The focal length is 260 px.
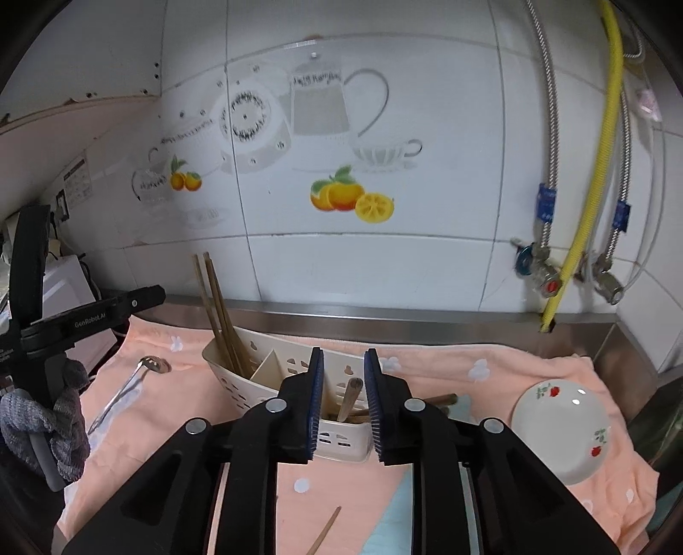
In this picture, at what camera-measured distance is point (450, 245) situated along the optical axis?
30.6cm

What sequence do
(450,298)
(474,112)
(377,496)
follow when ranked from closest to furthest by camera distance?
(474,112) → (377,496) → (450,298)

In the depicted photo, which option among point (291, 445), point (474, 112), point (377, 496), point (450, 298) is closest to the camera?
point (291, 445)

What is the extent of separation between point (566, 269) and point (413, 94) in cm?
30.5

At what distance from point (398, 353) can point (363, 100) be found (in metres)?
0.332

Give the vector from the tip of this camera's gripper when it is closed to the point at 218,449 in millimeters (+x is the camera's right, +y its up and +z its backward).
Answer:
(-37, -10, 69)

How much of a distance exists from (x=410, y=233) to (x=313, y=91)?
0.680ft

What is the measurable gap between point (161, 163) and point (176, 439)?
0.413m

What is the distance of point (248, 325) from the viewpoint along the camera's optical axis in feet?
1.314

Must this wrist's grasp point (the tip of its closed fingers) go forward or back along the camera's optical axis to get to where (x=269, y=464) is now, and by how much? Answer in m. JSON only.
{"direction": "back", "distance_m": 0.075}

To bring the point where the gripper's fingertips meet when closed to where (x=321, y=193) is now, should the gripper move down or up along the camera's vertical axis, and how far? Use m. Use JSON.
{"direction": "up", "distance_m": 0.153}

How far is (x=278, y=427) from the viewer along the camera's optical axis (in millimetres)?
70

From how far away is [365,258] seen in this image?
0.336m

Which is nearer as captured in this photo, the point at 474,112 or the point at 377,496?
the point at 474,112

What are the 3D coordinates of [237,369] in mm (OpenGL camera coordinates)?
(-129, -98, -301)

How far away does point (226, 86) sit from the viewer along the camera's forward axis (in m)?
0.234

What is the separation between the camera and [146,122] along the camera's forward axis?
0.863 feet

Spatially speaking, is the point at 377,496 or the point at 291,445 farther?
the point at 377,496

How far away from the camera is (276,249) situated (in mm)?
352

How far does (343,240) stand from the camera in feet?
1.078

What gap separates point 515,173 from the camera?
23.8 cm

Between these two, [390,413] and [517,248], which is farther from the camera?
[517,248]

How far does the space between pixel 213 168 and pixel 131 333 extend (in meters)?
0.460

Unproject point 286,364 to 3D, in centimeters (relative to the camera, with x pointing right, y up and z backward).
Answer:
(-6.5, -8.9, -30.2)

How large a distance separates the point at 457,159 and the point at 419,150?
4.5 centimetres

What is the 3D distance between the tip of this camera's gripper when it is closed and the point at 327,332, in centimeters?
25.2

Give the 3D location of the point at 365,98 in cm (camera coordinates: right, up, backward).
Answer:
(2.7, 20.9, -23.1)
